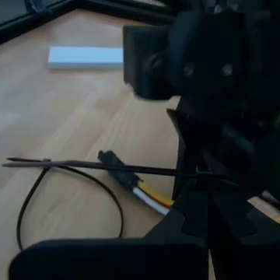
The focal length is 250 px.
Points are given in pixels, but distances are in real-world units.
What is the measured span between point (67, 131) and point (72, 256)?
0.797 feet

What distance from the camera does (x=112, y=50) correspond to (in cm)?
39.5

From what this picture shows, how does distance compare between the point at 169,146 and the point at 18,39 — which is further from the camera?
the point at 18,39

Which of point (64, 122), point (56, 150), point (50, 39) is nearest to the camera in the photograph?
point (56, 150)

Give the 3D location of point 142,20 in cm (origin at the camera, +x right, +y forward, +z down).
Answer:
(0.5, 52.9, -24.8)

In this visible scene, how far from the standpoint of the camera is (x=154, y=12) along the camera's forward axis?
528 millimetres

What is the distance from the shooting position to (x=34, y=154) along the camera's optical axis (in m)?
0.247

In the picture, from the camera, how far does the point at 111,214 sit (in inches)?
7.98

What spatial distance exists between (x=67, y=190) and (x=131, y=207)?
2.15 inches

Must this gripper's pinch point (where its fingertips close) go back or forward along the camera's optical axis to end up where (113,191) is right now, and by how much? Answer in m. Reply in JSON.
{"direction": "forward", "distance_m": 0.113}

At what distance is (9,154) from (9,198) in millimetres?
48

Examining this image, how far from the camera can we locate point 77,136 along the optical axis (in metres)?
0.267

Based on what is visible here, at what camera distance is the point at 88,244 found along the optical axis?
0.120 ft

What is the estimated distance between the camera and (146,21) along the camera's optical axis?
0.527 meters

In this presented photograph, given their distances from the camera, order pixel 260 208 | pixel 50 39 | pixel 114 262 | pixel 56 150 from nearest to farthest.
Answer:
pixel 114 262 < pixel 260 208 < pixel 56 150 < pixel 50 39

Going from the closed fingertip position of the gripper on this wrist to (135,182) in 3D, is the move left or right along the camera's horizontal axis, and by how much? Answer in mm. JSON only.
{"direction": "left", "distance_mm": 32}

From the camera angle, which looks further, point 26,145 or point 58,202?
point 26,145

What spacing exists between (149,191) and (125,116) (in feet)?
0.364

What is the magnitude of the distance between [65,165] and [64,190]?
0.025m

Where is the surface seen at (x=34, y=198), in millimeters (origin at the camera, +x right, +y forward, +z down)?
(-81, 212, 46)

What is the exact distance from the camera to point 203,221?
0.063 m

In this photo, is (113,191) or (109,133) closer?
(113,191)

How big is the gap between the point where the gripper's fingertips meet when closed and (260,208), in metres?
0.132

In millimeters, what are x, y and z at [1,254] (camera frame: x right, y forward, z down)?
(-88, 180, 75)

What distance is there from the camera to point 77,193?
0.217 meters

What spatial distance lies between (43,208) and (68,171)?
1.51 inches

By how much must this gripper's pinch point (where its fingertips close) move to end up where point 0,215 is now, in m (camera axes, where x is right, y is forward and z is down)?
(-0.129, 0.096, 0.035)
